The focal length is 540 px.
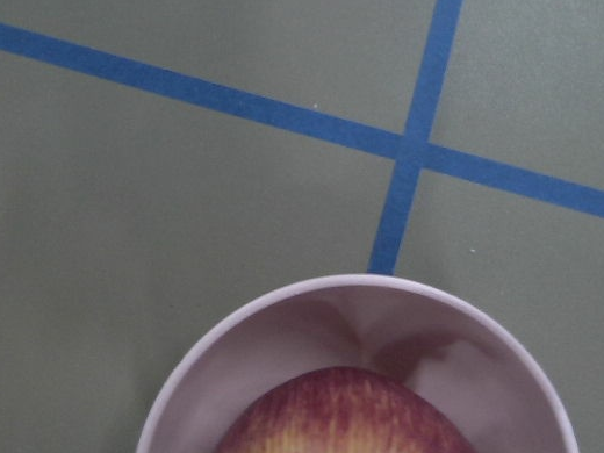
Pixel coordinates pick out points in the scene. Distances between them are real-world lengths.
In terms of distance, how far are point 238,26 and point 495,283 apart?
13.6 centimetres

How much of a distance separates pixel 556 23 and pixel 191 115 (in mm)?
143

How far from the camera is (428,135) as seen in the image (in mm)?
202

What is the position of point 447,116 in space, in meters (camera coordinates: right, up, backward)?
(0.055, 0.041, -0.202)

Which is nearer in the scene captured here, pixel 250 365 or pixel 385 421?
pixel 385 421

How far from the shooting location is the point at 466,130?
20.2cm

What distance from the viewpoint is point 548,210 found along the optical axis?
0.663 feet

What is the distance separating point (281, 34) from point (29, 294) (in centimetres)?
13.4

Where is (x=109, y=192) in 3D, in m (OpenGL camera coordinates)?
(-0.071, 0.013, -0.199)

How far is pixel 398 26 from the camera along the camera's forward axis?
7.98 inches

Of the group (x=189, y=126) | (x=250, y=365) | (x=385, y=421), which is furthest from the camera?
(x=189, y=126)

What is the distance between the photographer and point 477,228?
20.1 centimetres

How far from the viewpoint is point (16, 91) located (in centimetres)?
20.0

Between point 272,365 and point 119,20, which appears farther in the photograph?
point 119,20

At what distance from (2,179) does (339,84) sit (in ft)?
0.427

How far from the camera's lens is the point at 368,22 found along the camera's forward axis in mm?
202

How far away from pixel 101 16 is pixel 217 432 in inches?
6.12

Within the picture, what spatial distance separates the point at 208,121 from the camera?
0.658ft

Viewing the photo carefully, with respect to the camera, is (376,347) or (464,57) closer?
(376,347)

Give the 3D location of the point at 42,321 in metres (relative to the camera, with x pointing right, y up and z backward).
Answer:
(-0.095, -0.035, -0.198)

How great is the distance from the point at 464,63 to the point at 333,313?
0.107m

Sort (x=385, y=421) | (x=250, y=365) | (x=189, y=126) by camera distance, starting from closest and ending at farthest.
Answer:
(x=385, y=421) < (x=250, y=365) < (x=189, y=126)

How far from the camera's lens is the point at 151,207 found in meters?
0.199
